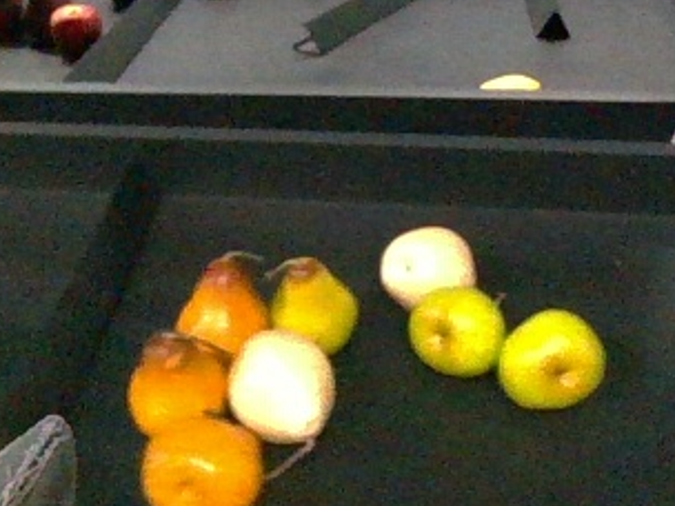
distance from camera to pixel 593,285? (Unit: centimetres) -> ~80.6cm
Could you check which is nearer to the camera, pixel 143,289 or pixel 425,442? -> Pixel 425,442
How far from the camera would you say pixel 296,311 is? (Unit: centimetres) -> ~72.2cm
